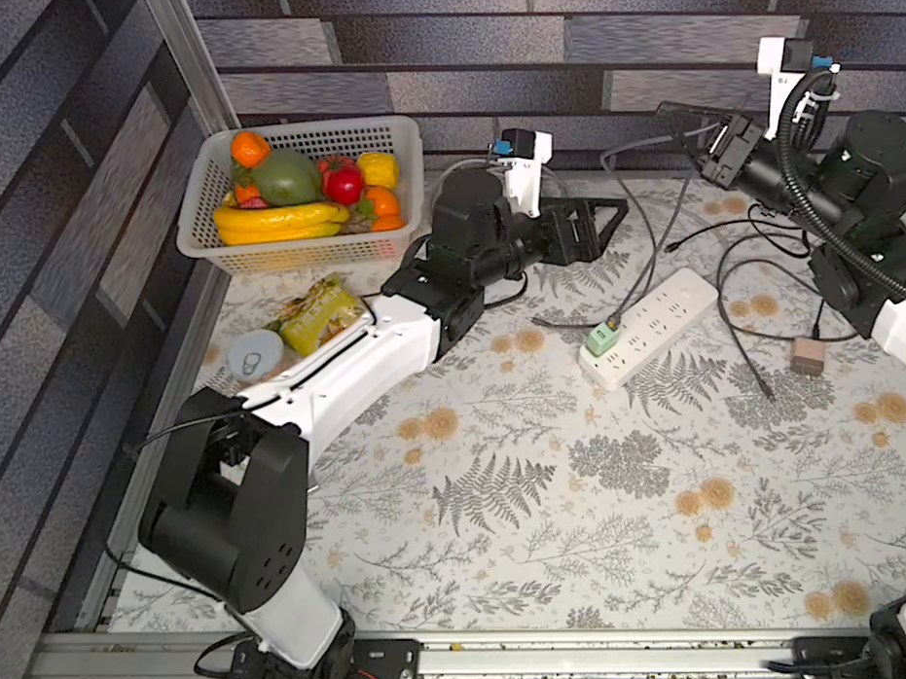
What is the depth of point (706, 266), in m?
1.113
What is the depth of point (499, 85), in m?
1.134
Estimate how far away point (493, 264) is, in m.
0.706
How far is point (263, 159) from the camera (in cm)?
110.9
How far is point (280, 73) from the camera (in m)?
1.112
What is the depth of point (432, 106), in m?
1.171
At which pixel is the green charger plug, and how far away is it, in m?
(599, 339), 0.941 m
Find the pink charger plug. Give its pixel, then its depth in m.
(808, 354), 0.987 m
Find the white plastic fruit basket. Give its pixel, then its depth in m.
(270, 196), 1.076 m
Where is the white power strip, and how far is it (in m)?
(688, 293), 1.055 m
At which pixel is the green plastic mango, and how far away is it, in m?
(285, 176), 1.097 m
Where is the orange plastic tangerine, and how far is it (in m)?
(249, 149), 1.109 m
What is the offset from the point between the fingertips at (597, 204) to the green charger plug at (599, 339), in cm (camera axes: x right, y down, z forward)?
1.2, 17.4, 12.3
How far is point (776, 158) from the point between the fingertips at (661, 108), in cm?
12.0
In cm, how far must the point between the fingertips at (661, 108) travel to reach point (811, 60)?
13.9
